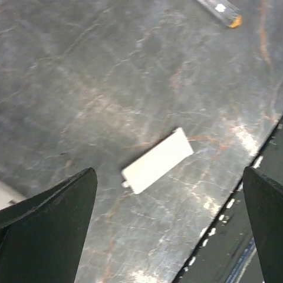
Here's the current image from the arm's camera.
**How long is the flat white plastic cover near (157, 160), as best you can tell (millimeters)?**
around 66 mm

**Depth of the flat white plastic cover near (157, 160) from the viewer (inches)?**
around 8.1 in

